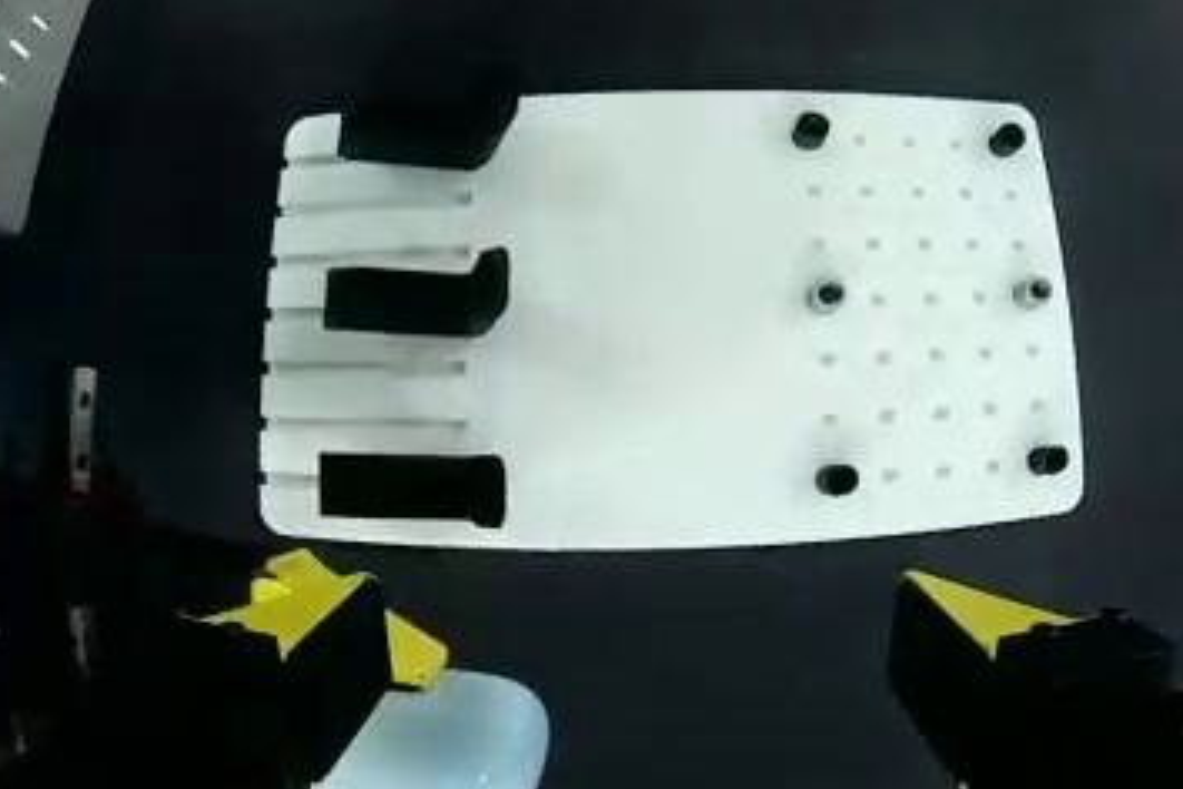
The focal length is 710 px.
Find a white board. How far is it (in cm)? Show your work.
Location: (663, 392)
Edges: (662, 95), (675, 547)
Span in the image = sqrt((675 - 662)^2 + (547 - 95)^2) = 452 px
True span: about 15.6 cm
Distance = focal length * true span / span in the image = 710 * 15.6 / 452 = 24.5 cm
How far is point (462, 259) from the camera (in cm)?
23.4
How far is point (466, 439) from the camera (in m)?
0.224
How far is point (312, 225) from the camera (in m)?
0.235
